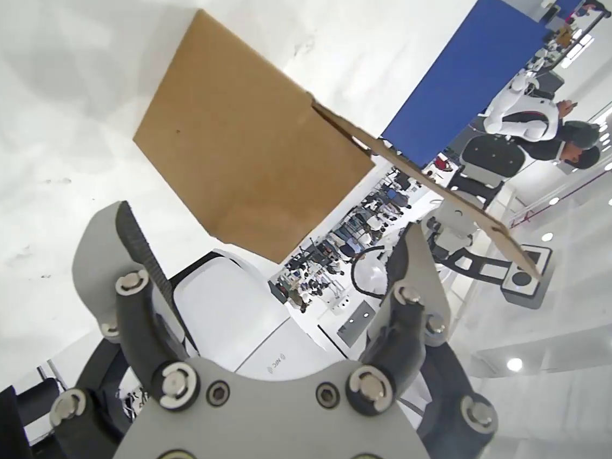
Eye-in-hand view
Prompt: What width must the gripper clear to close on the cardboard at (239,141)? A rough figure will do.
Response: roughly 7 cm

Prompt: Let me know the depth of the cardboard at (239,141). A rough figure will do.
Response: roughly 11 cm

